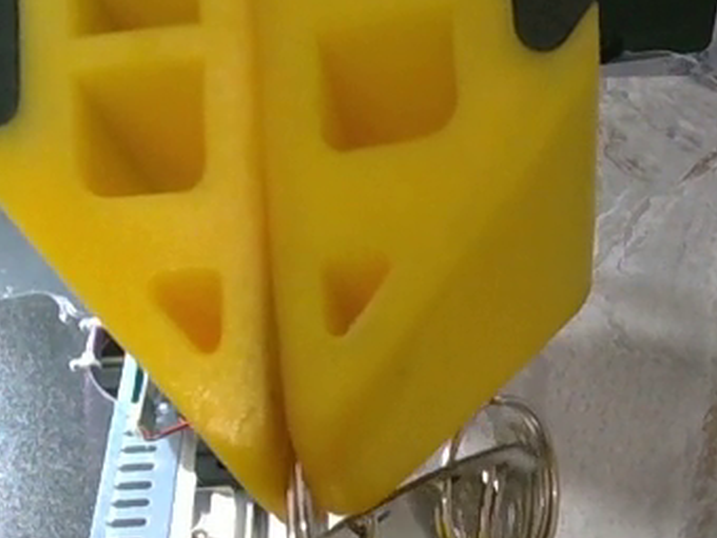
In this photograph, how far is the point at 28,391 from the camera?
18.70 inches

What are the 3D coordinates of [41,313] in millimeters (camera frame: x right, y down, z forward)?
(-190, 28, 514)

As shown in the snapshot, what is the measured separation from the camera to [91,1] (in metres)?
0.07

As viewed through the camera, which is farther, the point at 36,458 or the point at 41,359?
the point at 41,359

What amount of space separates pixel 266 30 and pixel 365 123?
0.035 ft

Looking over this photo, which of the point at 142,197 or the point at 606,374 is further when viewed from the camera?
the point at 606,374

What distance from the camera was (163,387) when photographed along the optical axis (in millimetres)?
61

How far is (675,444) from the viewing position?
42.8 centimetres

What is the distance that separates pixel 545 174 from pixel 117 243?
32mm

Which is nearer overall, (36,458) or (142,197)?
(142,197)

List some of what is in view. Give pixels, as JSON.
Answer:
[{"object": "keyring", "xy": [545, 482]}]

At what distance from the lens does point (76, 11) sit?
6.9cm

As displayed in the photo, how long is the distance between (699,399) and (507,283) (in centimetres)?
42.9

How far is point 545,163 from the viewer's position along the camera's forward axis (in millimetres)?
60

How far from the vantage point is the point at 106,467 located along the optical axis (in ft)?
1.44

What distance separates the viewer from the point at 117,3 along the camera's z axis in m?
0.07

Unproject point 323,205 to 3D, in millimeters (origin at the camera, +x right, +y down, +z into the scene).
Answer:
(-2, -4, 60)

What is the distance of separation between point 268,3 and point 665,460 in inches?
16.27
